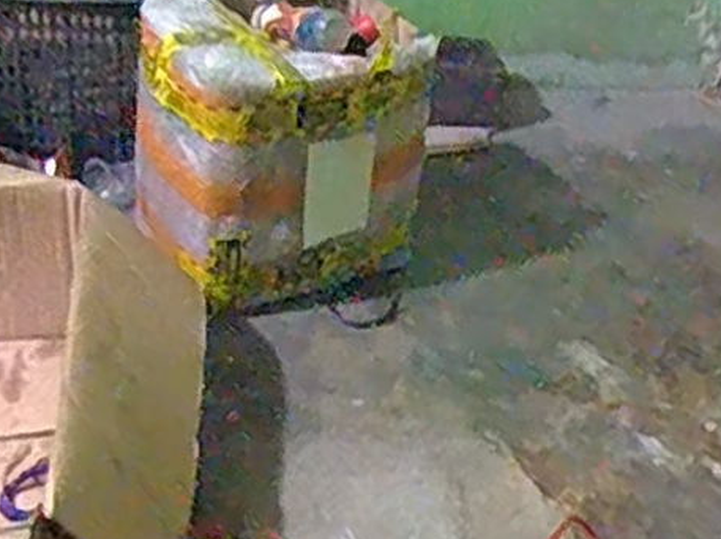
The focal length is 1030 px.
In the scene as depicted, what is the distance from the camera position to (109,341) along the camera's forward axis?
0.927 m

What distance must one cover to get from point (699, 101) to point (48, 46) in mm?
1225

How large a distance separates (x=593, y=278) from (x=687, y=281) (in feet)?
0.511

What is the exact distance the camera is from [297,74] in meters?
1.143

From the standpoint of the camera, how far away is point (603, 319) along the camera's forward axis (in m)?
1.399

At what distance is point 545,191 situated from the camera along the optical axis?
1695 mm

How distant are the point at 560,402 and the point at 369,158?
374 mm

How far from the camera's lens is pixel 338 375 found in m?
1.299

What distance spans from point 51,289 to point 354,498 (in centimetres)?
42.2

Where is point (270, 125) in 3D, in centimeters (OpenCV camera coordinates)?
(-10.1, -16.2, 115.3)

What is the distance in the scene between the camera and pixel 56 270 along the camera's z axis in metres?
1.183

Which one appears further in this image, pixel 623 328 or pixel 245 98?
pixel 623 328

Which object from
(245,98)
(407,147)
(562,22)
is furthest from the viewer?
(562,22)

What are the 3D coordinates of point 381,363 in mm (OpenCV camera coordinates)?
(26, 120, 1326)

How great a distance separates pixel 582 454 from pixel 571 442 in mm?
20

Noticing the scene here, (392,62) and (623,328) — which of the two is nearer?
(392,62)

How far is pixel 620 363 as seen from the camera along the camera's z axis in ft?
4.348

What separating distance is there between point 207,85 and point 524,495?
0.561 m

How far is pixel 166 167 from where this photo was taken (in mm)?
1209

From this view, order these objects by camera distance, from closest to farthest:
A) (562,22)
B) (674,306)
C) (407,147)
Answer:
(407,147) < (674,306) < (562,22)

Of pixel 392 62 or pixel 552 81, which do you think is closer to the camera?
pixel 392 62

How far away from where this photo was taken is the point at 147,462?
89.7cm

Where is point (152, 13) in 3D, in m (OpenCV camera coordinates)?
(-0.247, -0.303, 1.210)
